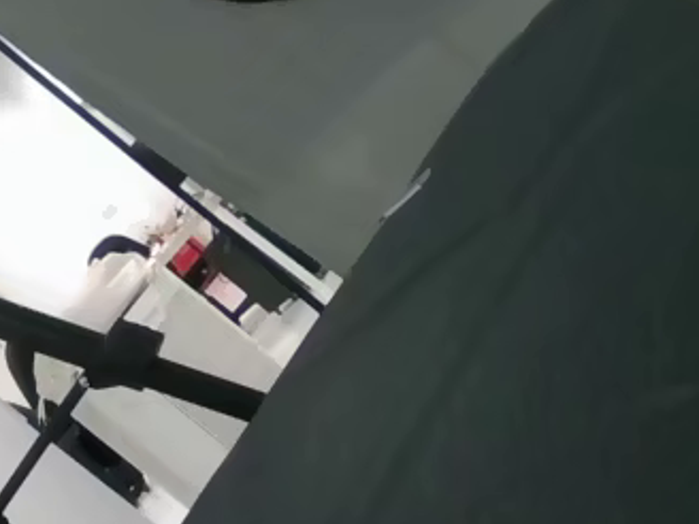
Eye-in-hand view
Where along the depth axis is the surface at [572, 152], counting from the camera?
Relative to the camera, the surface at [572, 152] sits at a depth of 51.9 cm.
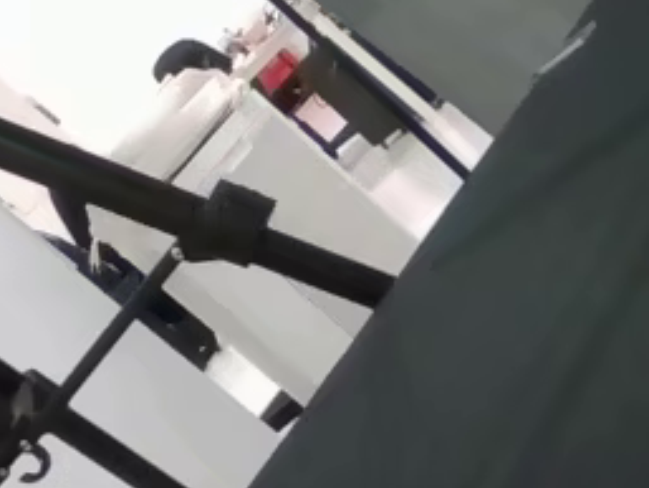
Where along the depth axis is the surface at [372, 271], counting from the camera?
Relative to the camera, the surface at [372, 271] sits at a depth of 76.5 cm.
